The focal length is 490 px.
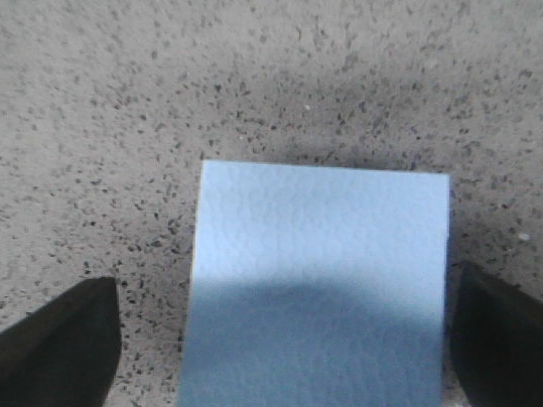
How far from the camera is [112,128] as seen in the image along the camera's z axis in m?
0.20

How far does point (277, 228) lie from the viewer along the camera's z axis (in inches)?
4.61

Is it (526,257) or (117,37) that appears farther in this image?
(117,37)

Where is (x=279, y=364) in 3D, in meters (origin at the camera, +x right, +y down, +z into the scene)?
(0.002, 0.036, 0.112)

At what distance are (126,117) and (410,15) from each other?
0.12m

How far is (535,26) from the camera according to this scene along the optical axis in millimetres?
179

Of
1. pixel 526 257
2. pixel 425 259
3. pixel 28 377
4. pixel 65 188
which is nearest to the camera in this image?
pixel 28 377

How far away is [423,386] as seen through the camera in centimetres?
10.7

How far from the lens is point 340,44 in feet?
0.62

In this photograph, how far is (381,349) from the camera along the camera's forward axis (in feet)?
0.36

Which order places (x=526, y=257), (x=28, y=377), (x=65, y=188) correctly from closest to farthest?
(x=28, y=377) < (x=526, y=257) < (x=65, y=188)

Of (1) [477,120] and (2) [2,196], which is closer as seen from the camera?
(1) [477,120]

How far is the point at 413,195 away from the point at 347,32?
9.8 centimetres

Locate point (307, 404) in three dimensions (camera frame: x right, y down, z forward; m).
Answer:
(0.008, 0.044, 0.110)

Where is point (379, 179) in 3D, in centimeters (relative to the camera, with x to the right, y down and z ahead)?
(2.6, -0.6, 11.6)

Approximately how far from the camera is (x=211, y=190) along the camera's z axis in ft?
0.40

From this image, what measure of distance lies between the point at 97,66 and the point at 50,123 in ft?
0.10

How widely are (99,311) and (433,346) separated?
0.07 m

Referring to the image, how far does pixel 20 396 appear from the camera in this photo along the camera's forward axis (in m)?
0.07

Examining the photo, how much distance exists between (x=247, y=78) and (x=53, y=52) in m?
0.08

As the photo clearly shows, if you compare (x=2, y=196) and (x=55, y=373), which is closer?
(x=55, y=373)

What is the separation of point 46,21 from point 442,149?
6.60 inches

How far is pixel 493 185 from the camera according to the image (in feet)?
0.56
